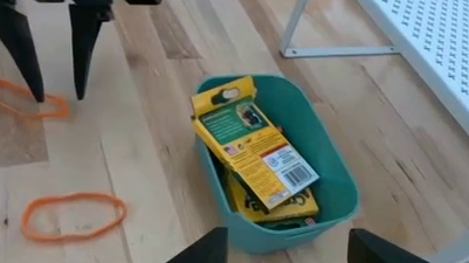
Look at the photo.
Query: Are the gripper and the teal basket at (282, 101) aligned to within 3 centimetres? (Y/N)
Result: Y
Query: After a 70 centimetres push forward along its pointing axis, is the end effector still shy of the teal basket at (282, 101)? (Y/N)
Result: N
